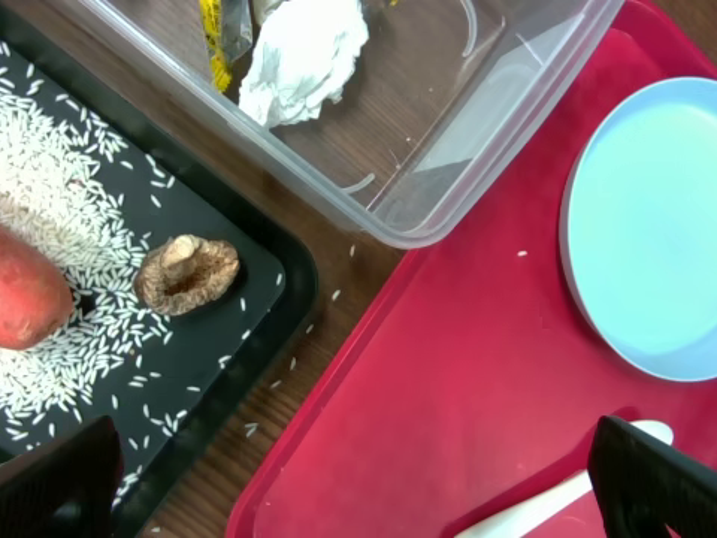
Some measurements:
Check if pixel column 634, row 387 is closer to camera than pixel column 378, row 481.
No

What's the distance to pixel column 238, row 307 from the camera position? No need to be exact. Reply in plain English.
Looks like 25 cm.

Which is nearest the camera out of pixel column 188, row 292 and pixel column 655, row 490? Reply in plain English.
I'd say pixel column 655, row 490.

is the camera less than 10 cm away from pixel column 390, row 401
No

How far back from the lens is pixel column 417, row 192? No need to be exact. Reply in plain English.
21 cm, roughly.

